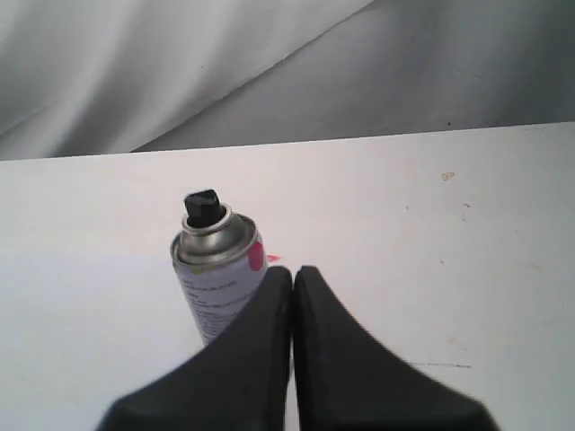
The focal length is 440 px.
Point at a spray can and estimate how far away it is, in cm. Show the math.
Location: (217, 270)
Opposite edges: (178, 277), (263, 242)
Apparent span = √((263 − 178)² + (277 − 242)²) = 92 px
Actual span ≈ 5.8 cm
Distance = focal length × actual span ÷ apparent span = 440 × 5.8 ÷ 92 = 27.7 cm
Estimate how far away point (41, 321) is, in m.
0.448
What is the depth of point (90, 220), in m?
0.608
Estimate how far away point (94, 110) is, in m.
1.034
